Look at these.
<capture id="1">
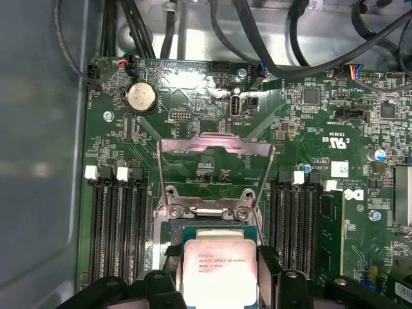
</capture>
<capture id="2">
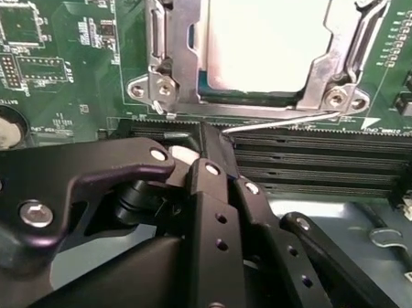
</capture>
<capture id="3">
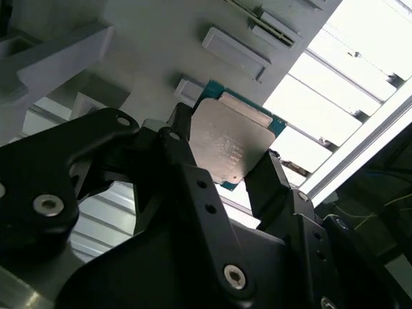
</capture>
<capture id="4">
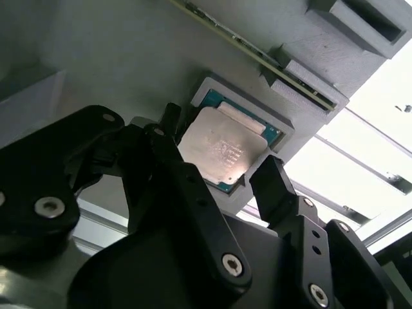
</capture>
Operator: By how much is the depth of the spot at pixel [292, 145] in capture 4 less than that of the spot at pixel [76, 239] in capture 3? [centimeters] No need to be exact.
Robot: 23 cm.
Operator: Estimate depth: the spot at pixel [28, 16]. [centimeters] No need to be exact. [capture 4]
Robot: 13 cm.
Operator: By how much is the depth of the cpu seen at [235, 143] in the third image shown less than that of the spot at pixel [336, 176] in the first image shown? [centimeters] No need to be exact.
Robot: 4 cm.
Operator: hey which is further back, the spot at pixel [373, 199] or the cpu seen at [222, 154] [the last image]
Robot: The spot at pixel [373, 199].
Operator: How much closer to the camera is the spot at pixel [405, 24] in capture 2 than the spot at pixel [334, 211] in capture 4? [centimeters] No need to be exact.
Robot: 6 cm.
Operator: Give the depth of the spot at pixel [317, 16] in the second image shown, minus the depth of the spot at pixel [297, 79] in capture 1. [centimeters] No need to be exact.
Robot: -6 cm.
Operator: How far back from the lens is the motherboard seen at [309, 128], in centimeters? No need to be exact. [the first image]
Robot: 19 cm.
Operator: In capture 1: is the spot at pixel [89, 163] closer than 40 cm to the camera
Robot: Yes.
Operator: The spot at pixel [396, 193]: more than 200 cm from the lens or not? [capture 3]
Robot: No.
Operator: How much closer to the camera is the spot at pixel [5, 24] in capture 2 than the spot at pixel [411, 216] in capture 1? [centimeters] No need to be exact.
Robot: 4 cm.
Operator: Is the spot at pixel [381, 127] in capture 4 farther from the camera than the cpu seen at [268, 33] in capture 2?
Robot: Yes.
